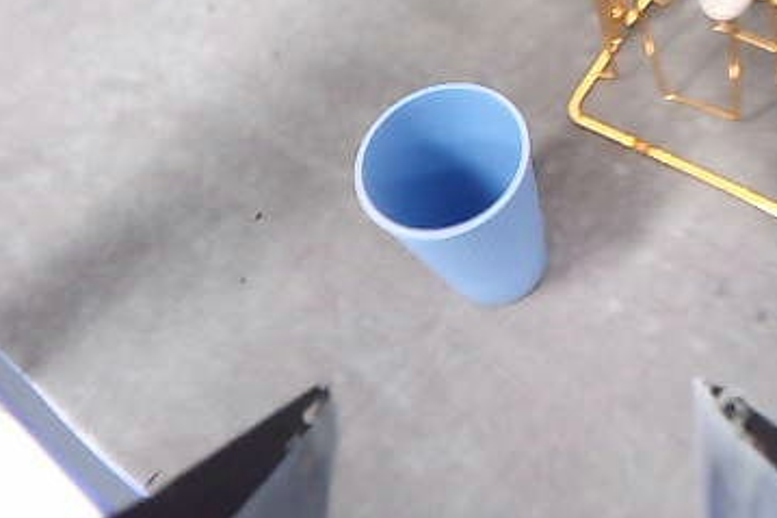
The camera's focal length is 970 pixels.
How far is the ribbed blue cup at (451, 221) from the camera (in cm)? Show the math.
Physical span ≈ 10.6 cm
Opposite edges: (430, 88), (463, 293)
Apparent span = √((463 − 430)² + (293 − 88)²) = 208 px
Distance = focal length × physical span ÷ apparent span = 970 × 10.6 ÷ 208 = 49.4 cm
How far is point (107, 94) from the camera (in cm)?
65.8
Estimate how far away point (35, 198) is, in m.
0.628
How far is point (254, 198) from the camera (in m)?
0.593
